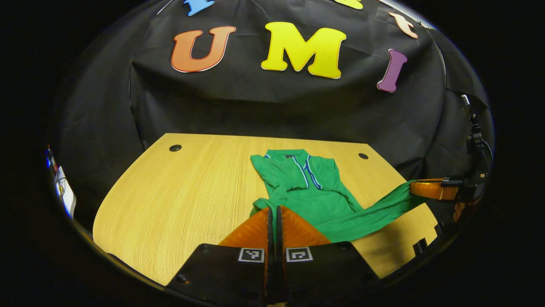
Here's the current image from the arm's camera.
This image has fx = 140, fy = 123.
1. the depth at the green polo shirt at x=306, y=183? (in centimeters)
36.3
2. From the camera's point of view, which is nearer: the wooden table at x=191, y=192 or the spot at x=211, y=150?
wooden table at x=191, y=192
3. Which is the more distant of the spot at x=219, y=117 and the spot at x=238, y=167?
spot at x=219, y=117
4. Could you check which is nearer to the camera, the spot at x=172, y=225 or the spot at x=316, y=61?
spot at x=172, y=225
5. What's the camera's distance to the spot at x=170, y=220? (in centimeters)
22.2
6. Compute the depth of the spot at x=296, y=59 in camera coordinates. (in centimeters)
41.8
